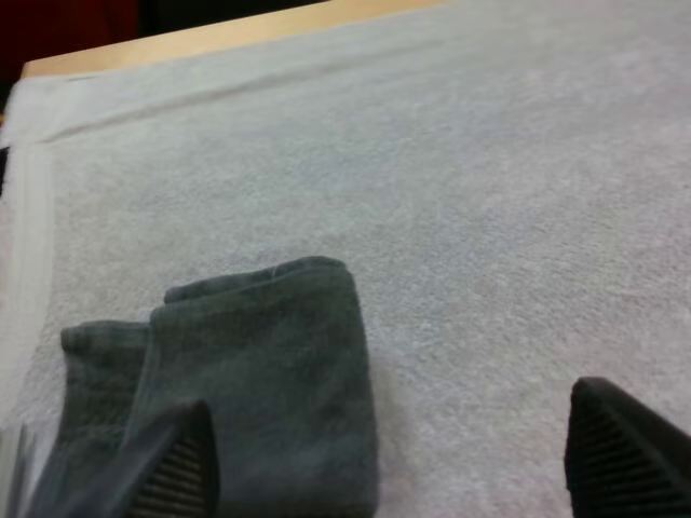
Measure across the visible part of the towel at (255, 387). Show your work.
True size ~ 14.0 cm
Edge pixels: (68, 387), (369, 387)
Size in the image = 369 - 68 = 301 px
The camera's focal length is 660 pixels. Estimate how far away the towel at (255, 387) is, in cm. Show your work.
Depth = focal length * true size / size in the image = 660 * 14.0 / 301 = 30.7 cm
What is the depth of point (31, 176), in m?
0.42
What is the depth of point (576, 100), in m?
0.44
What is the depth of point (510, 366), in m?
0.31
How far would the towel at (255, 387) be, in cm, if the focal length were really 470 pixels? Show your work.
Depth = focal length * true size / size in the image = 470 * 14.0 / 301 = 21.9 cm
